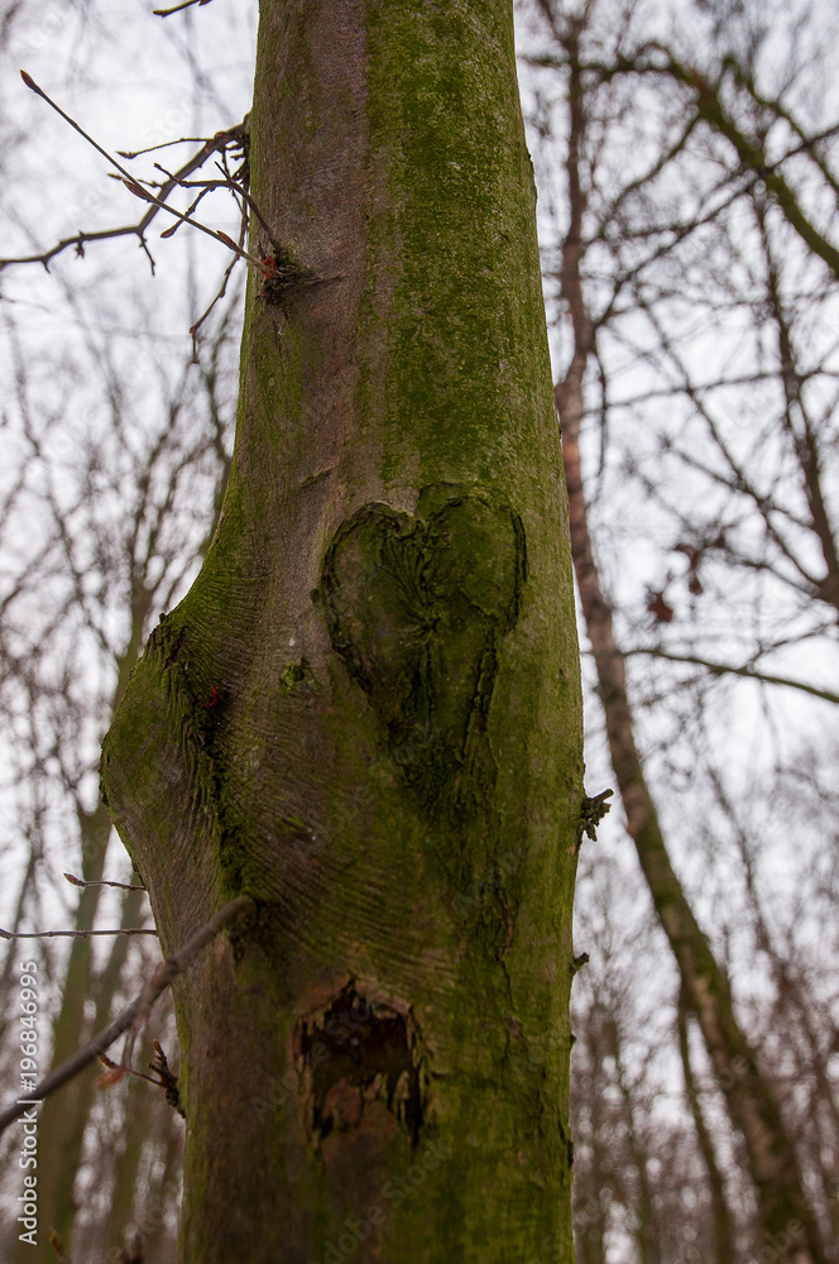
Can you tell how far the heart shape on bark is from the camera, in cm? Use a full sentence. Answer: By my estimate, the heart shape on bark is 55.9 centimetres from the camera.
What size is the heart shape on bark along its longest edge, in cm? Use a full sentence. Answer: The longest visible dimension of the heart shape on bark is 17.5 centimetres.
Can you estimate how wide the heart shape on bark actually is, in cm? Use a full sentence. Answer: A grasp on the heart shape on bark requires a jaw opening of about 10.1 centimetres.
